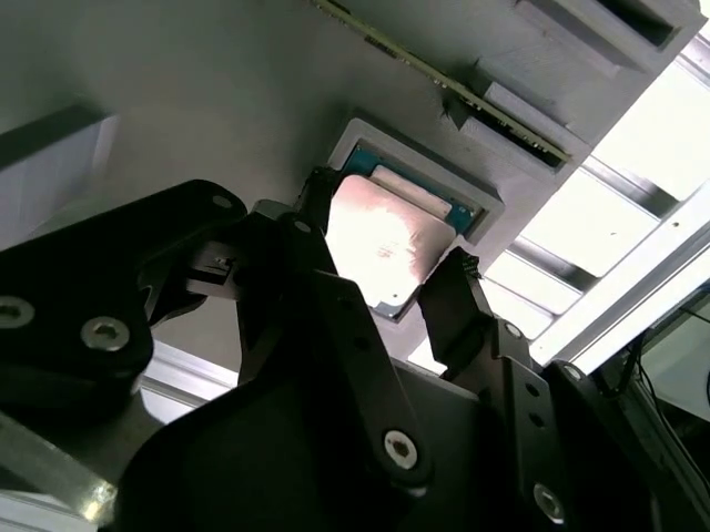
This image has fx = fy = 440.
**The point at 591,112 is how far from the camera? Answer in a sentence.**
The range from the camera to the point at 591,112 is 13.6 centimetres.

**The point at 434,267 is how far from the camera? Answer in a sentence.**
The range from the camera to the point at 434,267 is 15.1 centimetres.

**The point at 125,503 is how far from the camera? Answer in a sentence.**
The range from the camera to the point at 125,503 is 5.0 centimetres.

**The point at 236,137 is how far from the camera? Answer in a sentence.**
The range from the camera to the point at 236,137 is 14.7 centimetres.

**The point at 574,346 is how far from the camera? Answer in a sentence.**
The range from the camera to the point at 574,346 is 19.9 centimetres.

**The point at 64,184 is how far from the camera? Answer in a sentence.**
The range from the camera to the point at 64,184 is 13.7 centimetres.

